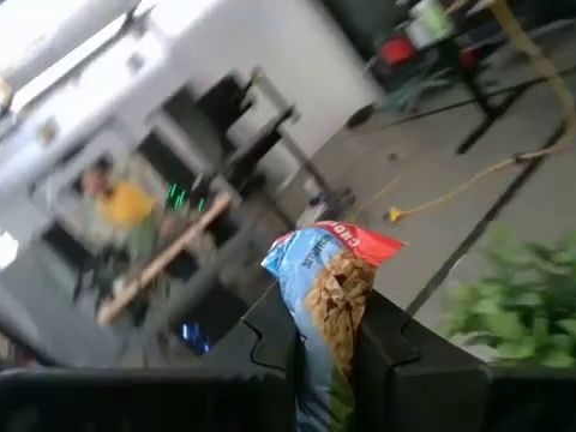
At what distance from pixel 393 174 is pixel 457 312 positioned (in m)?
3.161

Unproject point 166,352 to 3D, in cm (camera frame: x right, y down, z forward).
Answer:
(-93.3, 103.9, 290.3)

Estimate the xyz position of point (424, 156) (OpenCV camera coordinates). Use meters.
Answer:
(1.104, -0.485, 3.224)

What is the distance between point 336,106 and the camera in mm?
4960

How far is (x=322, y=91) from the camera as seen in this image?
15.982 ft

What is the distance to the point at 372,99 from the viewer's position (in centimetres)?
512.5

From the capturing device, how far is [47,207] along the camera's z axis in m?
3.556

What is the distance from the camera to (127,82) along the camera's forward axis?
12.344ft

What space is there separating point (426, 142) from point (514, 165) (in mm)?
1173

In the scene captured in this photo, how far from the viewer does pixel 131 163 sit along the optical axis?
11.617 ft

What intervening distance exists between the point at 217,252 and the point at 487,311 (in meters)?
2.956

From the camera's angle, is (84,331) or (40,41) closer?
(40,41)

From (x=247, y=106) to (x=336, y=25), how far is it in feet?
7.417

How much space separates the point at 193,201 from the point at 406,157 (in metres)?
1.896

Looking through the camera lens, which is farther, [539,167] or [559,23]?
[559,23]

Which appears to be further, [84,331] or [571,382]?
[84,331]

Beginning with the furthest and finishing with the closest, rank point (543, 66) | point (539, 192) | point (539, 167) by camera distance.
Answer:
point (543, 66) → point (539, 167) → point (539, 192)

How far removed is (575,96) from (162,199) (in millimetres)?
3210

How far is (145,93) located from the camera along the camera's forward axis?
12.877ft

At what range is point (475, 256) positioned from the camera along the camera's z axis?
191.5 centimetres

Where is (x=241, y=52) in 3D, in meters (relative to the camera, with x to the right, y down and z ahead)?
(-0.544, -1.902, 4.494)

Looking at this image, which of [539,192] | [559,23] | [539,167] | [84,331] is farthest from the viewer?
[84,331]

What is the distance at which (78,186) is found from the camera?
3502 mm
